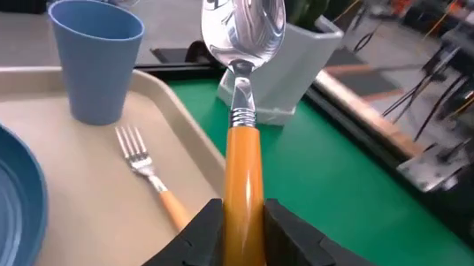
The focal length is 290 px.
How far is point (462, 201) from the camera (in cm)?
38.0
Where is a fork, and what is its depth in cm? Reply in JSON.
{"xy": [136, 155], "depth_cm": 31.0}
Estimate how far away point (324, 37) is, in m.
0.360
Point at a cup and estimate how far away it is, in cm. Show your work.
Pixel: (96, 29)
Opposite edges: (62, 67), (137, 50)
Span in pixels = √((137 - 62)² + (67 - 50)²) = 77 px
Actual span ≈ 7.4 cm
Depth = focal length · actual span / span in pixels = 290 · 7.4 / 77 = 27.9 cm
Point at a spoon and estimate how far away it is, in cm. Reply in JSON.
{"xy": [242, 22], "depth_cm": 13.9}
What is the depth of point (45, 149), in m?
0.280
